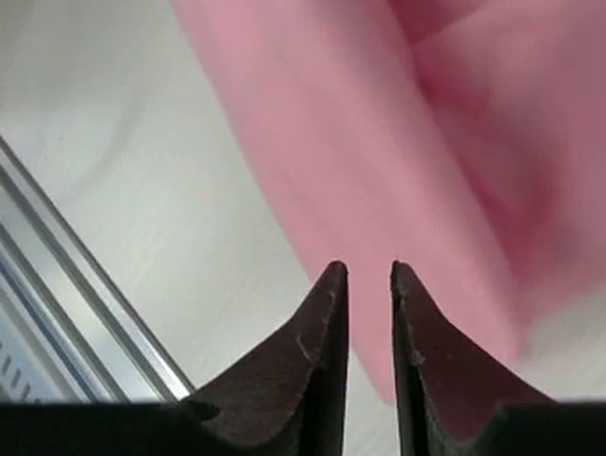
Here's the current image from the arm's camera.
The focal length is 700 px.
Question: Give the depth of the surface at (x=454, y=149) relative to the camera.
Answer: 229 millimeters

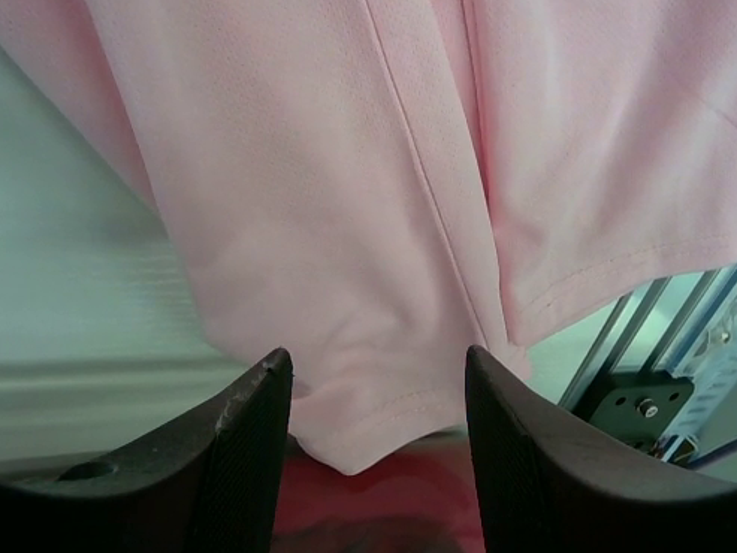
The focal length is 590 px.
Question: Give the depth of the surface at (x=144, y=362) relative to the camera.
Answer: 204 millimeters

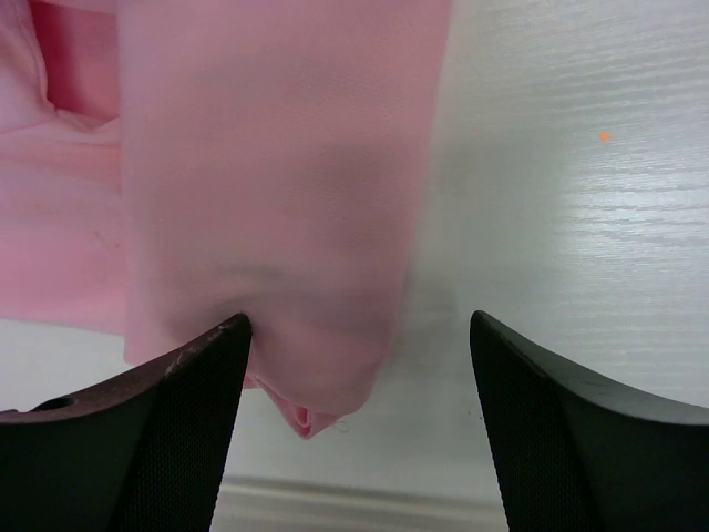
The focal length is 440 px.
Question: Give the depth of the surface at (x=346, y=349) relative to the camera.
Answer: 153 millimeters

